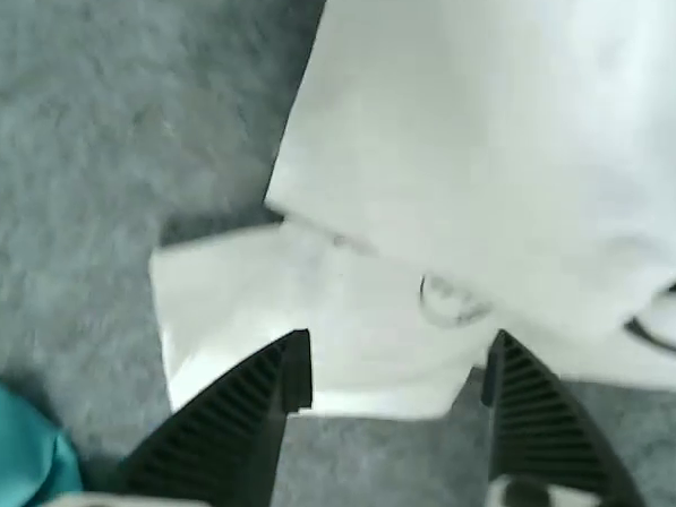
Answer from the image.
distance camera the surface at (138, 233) Around 18.2 cm
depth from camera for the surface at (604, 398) Around 19.6 cm
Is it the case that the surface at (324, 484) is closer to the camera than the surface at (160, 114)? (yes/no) No
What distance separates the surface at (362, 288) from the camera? Around 18.2 cm
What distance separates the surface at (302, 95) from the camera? Around 16.7 cm
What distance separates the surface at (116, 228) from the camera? Around 18.1 cm
